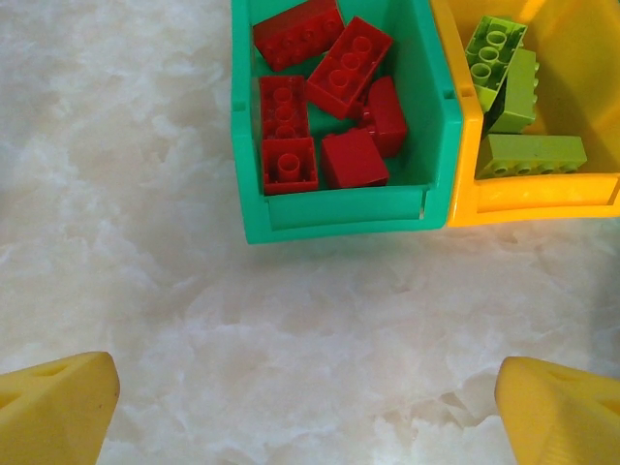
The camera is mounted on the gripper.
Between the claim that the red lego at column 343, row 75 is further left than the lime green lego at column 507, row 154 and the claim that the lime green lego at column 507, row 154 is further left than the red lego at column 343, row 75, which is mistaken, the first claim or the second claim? the second claim
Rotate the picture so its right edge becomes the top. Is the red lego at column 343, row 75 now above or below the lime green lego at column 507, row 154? below
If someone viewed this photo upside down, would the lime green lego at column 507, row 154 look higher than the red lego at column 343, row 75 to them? yes
